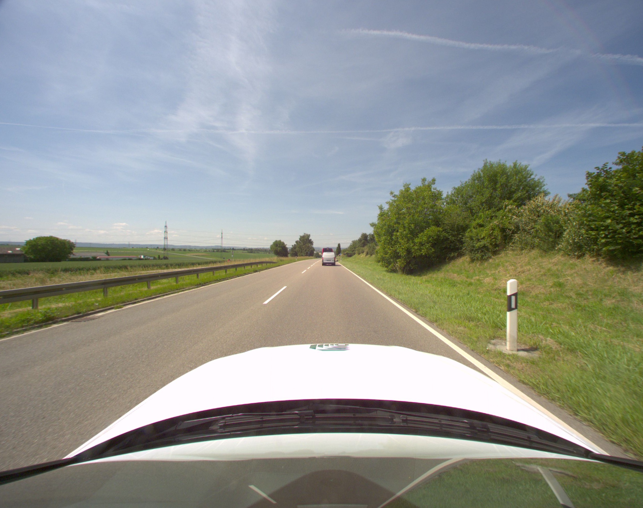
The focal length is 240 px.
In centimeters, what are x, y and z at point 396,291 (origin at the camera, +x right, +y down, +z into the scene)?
(265, 143, 911)

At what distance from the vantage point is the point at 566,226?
358 inches

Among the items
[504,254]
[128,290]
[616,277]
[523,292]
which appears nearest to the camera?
[616,277]

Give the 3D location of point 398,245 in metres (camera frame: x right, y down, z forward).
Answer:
(5.52, -0.52, 18.47)

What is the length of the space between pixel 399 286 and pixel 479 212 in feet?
43.3

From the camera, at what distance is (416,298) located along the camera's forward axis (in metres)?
7.39

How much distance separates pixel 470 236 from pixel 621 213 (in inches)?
289

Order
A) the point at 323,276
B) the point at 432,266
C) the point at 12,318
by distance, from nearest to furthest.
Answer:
1. the point at 12,318
2. the point at 323,276
3. the point at 432,266

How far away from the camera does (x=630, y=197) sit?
6966 mm

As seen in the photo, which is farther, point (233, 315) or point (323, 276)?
point (323, 276)

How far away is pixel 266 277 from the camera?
16527 mm

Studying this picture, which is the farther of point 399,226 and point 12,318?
point 399,226

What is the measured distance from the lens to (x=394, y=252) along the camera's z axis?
61.5 ft

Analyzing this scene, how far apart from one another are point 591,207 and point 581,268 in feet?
6.83

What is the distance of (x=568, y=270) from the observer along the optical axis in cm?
836

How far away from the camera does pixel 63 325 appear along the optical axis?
5425mm

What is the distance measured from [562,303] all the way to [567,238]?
3.69 m

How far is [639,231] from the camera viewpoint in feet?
22.5

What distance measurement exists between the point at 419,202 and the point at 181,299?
16.1m

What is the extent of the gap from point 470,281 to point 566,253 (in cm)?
356

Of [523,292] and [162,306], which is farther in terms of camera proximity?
[523,292]

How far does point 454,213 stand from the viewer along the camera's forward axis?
19644 mm

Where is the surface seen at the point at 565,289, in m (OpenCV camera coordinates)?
(7.50, 1.14, 7.55)
